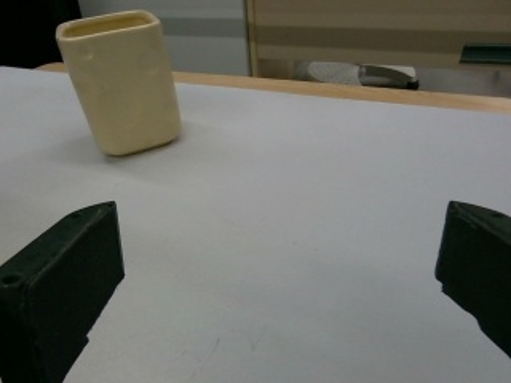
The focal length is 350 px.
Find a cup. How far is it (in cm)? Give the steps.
Pixel: (110, 43)
Edge pixels: (76, 92), (170, 71)
Span in pixels = √((170 - 76)² + (92 - 71)²) = 96 px
True span ≈ 7.8 cm
Depth = focal length · true span / span in pixels = 350 · 7.8 / 96 = 28.4 cm
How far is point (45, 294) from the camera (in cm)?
6.2
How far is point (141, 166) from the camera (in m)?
0.312
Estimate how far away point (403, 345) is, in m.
0.165
